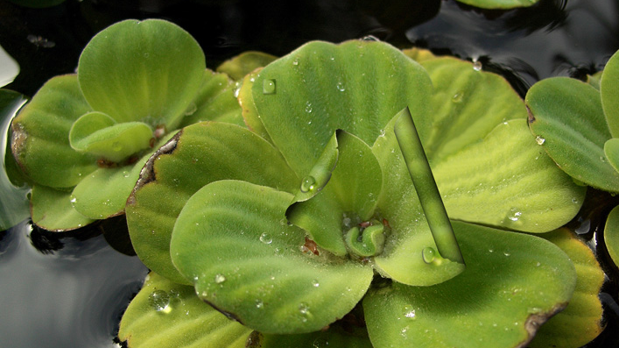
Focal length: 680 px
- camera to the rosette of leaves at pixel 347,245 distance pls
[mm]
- 170 millimeters
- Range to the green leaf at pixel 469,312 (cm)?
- 15.6 centimeters
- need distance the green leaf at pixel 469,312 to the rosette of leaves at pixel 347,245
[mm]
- 35 millimeters
